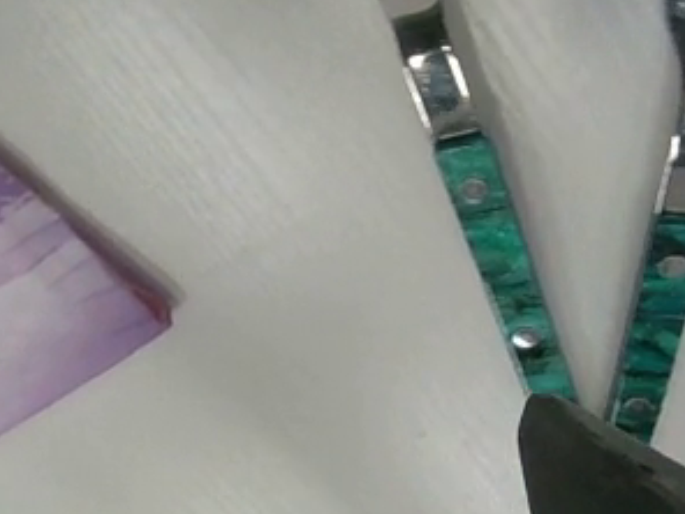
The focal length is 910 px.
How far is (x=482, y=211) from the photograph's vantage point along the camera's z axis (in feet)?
0.675

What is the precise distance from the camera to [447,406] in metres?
0.259

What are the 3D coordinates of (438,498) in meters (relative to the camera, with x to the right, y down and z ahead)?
(0.030, 0.076, 0.285)

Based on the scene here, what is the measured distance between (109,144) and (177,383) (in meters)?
0.084

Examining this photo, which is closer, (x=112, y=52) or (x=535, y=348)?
(x=112, y=52)

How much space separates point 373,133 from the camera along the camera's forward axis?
0.209 metres

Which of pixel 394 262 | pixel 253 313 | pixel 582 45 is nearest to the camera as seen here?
pixel 582 45

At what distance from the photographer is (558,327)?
23.3cm

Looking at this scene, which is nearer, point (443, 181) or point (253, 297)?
point (443, 181)

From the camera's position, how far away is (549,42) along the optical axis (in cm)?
18.8

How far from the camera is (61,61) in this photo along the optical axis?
21.1 centimetres

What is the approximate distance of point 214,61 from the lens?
20.4 cm

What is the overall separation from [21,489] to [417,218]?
20.0 cm

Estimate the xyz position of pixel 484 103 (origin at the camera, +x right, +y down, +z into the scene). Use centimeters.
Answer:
(3.0, -3.3, 19.9)

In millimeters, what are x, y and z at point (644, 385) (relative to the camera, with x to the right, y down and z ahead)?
(74, 32, 229)

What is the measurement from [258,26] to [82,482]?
19.4 cm

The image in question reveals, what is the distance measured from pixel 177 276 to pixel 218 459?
7.7 cm

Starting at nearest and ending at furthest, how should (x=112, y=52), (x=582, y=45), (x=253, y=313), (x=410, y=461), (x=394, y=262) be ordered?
1. (x=582, y=45)
2. (x=112, y=52)
3. (x=394, y=262)
4. (x=253, y=313)
5. (x=410, y=461)

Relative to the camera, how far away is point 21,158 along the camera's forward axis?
0.232 meters

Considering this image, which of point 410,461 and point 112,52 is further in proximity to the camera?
point 410,461

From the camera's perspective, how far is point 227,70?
20.5 cm

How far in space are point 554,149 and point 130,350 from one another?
13.6cm

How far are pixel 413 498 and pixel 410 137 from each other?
0.131 m
